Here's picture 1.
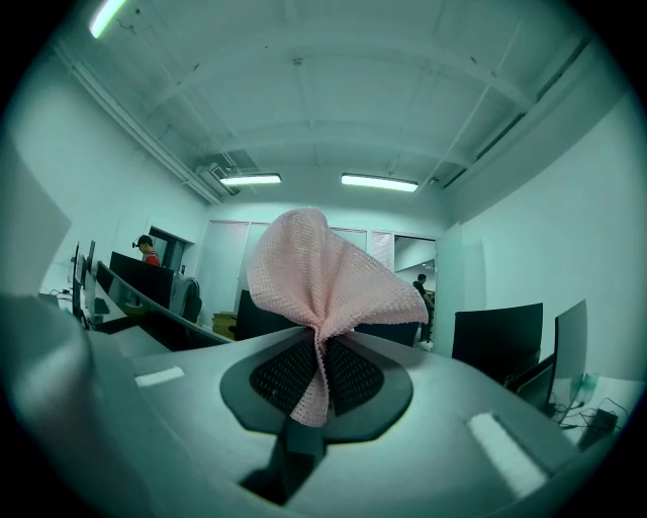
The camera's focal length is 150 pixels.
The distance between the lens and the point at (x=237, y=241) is 2.89 m.
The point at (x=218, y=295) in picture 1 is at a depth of 2.65 m.
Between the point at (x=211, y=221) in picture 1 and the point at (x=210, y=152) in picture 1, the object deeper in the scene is the point at (x=211, y=221) in picture 1.
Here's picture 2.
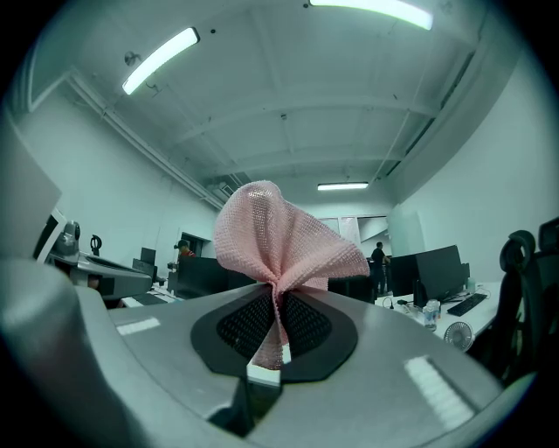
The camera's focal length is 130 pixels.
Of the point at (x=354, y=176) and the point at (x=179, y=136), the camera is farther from the point at (x=354, y=176).
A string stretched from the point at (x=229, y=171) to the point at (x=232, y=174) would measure 0.44 m.
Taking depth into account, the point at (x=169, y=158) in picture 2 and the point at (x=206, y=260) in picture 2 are 2.82 m apart.
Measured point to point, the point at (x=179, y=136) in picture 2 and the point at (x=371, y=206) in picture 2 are 4.88 m apart.
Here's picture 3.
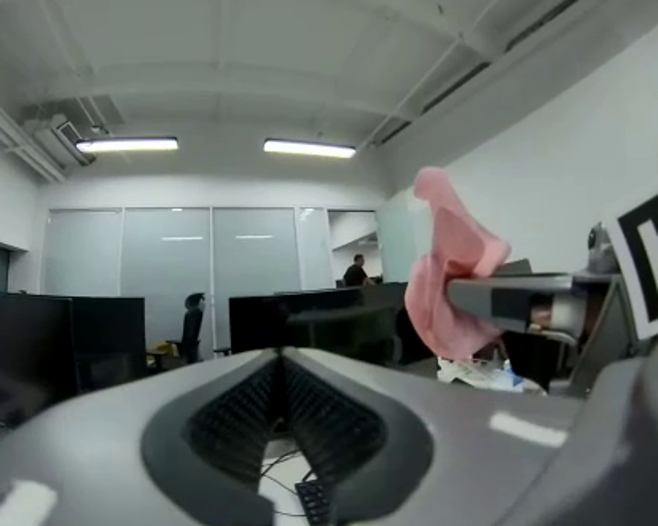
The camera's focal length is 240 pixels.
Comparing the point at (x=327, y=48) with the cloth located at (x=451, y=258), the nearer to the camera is the cloth located at (x=451, y=258).
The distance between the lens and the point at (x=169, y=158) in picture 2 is 2.26 m.
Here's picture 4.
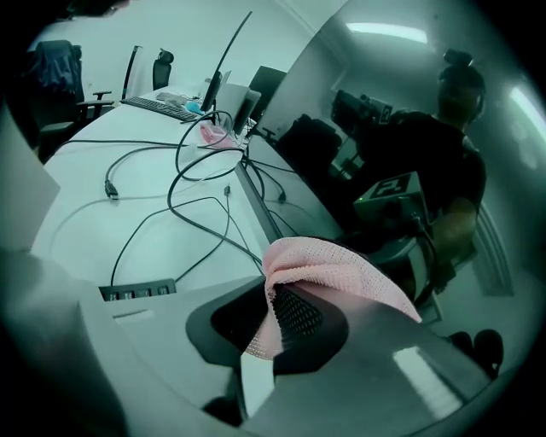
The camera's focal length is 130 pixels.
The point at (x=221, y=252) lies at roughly 0.21 m from the camera.
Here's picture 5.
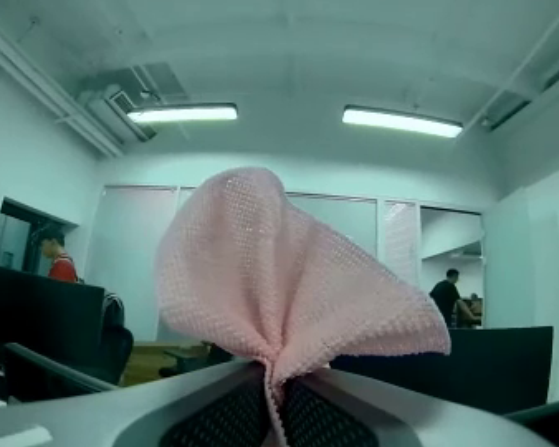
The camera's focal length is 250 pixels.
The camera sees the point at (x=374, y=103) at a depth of 3.00 m.
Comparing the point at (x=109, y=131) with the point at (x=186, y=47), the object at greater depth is the point at (x=109, y=131).
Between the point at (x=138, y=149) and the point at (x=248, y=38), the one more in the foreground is the point at (x=248, y=38).
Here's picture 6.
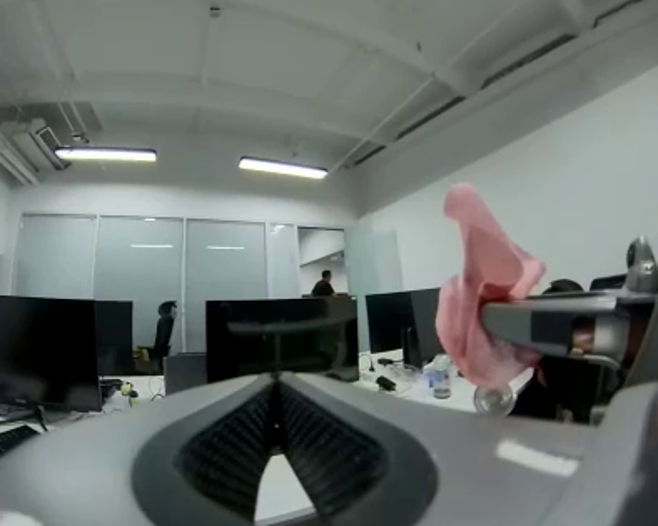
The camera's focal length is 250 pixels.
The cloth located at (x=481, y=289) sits 0.20 m from the camera.
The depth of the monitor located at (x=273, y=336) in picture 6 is 0.86 m.
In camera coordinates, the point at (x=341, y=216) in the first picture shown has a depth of 2.84 m.
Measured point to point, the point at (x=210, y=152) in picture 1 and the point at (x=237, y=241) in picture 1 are 1.96 m apart.
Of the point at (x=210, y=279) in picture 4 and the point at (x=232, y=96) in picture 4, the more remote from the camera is the point at (x=232, y=96) in picture 4.
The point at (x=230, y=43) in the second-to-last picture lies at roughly 2.14 m from the camera.
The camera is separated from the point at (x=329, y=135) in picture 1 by 2.04 m.
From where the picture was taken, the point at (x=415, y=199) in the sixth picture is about 3.45 m away.
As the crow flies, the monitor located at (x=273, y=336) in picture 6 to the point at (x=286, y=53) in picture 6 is 2.71 m.
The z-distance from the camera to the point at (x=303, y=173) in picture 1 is 3.10 m.
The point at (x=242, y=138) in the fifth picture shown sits 3.04 m from the camera.
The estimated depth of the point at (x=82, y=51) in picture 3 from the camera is 1.00 m.
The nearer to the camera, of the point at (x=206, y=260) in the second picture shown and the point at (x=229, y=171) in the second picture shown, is the point at (x=206, y=260) in the second picture shown.
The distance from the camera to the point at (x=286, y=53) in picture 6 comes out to 2.08 m.
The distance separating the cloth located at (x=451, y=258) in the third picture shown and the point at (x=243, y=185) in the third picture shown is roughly 3.28 m.
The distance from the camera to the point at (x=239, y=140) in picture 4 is 0.60 m.
